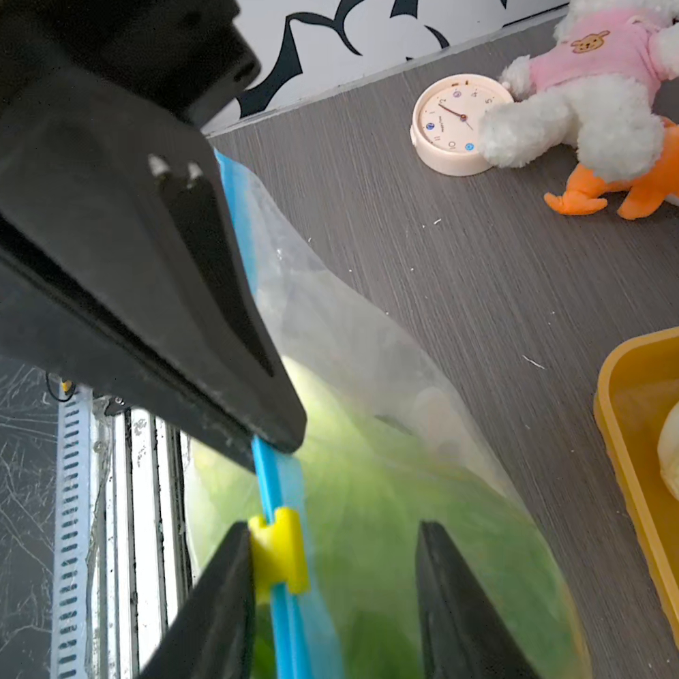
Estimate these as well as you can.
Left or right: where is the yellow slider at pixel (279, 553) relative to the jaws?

Left.

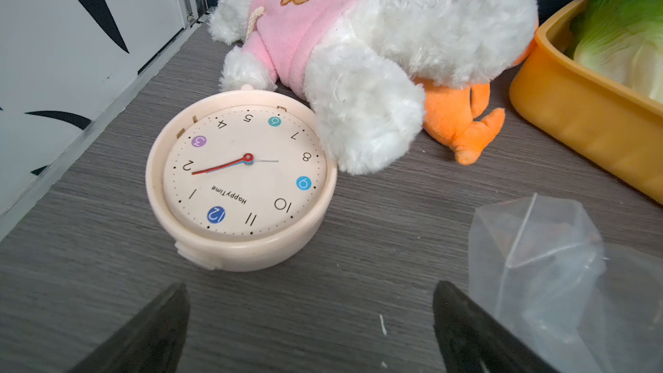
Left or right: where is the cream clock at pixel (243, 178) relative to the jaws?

Left.

